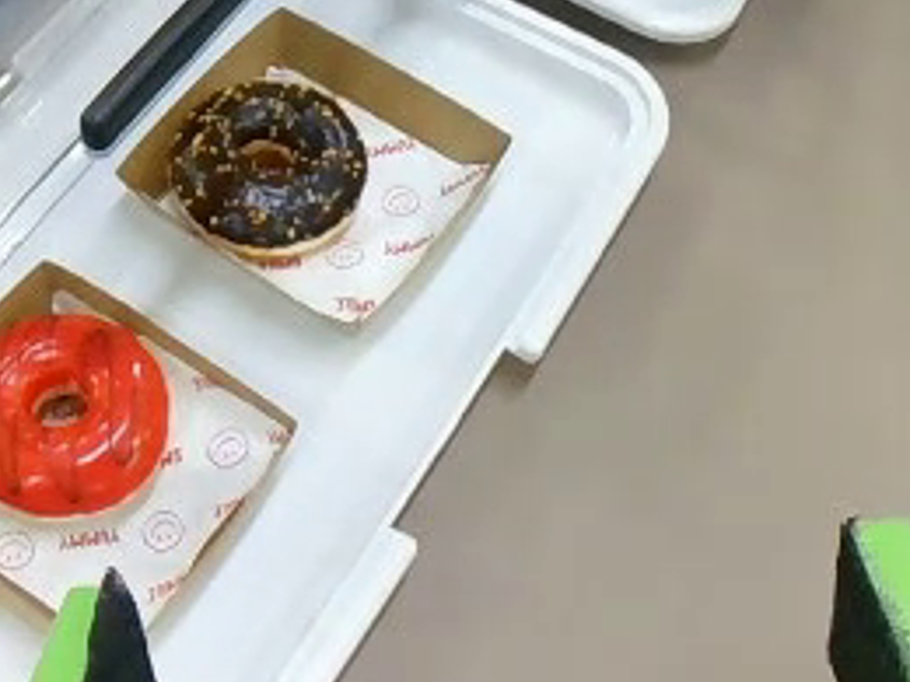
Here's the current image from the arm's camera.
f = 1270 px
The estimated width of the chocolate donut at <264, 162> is 9.2 centimetres.
